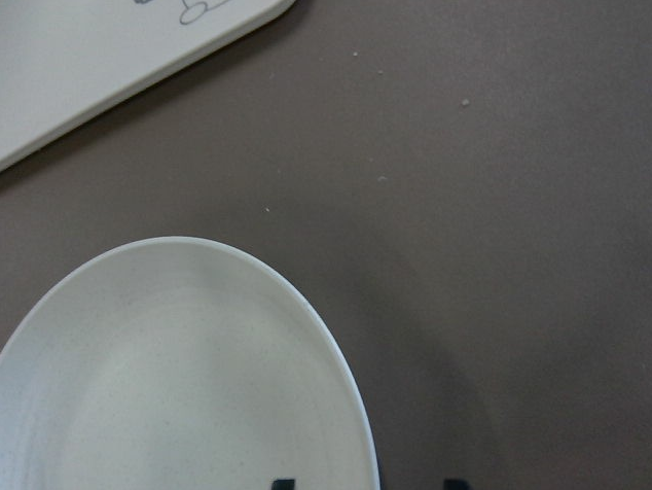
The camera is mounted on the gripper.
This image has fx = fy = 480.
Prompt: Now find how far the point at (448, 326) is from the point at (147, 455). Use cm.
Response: Roughly 14.5 cm in a straight line.

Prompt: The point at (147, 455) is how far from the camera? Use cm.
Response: The point at (147, 455) sits about 21.4 cm away.

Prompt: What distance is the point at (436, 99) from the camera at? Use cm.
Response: Close to 21.5 cm.

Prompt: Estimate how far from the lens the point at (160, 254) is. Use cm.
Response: I'd say 21.4 cm.

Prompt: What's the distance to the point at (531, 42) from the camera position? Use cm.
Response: Somewhere near 20.6 cm.

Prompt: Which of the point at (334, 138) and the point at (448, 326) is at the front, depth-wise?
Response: The point at (448, 326) sits closer.

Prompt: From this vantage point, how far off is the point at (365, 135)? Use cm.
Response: It's roughly 22.3 cm from the lens.

